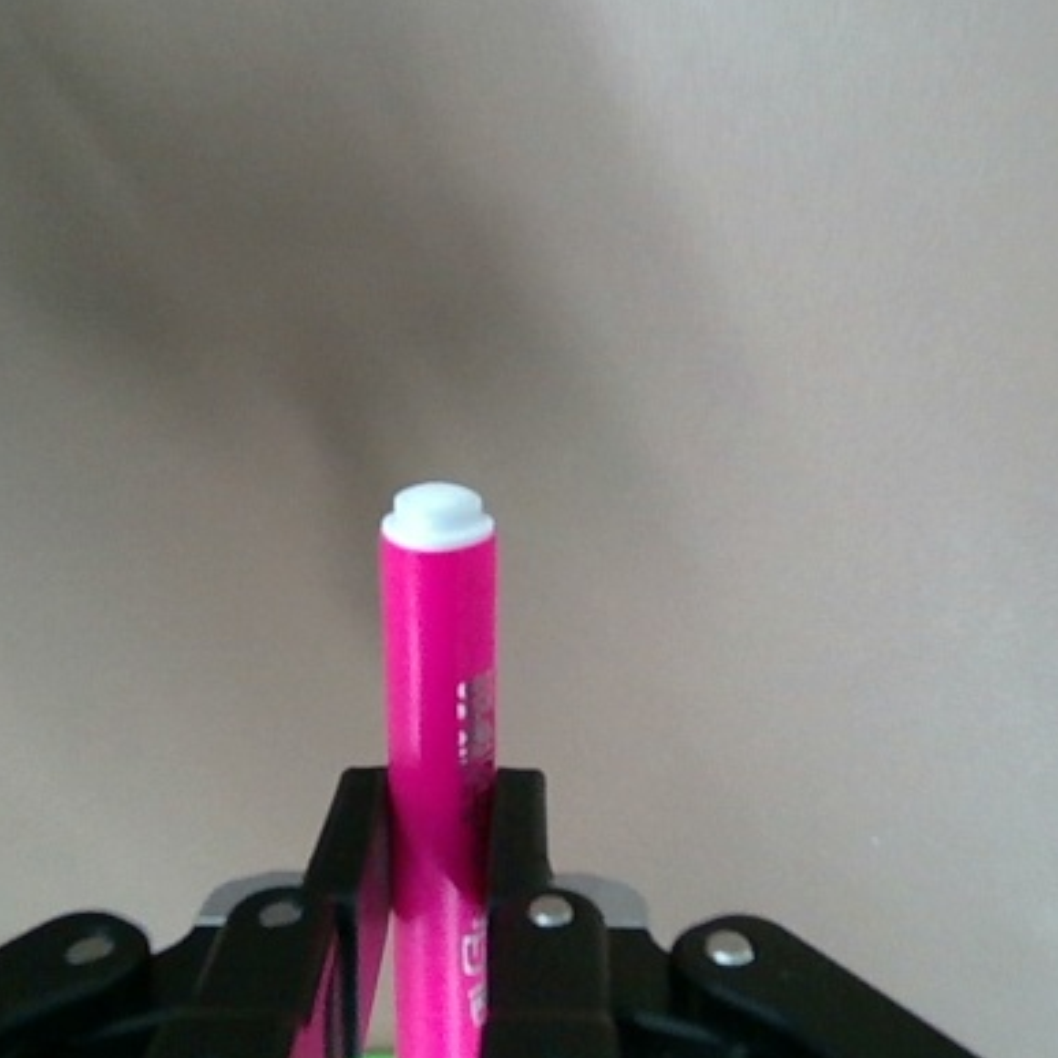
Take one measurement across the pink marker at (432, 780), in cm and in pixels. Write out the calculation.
True span: about 1.4 cm
Endpoints: (389, 780), (493, 780)
Span in pixels = 493 - 389 = 104 px
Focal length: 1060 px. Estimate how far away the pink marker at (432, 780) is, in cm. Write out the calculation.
Depth = focal length * true span / span in pixels = 1060 * 1.4 / 104 = 14.3 cm
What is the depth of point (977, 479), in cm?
31.4
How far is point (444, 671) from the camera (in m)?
0.140
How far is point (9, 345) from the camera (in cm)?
30.5
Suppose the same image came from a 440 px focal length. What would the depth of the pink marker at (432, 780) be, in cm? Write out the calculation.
Depth = focal length * true span / span in pixels = 440 * 1.4 / 104 = 5.9 cm
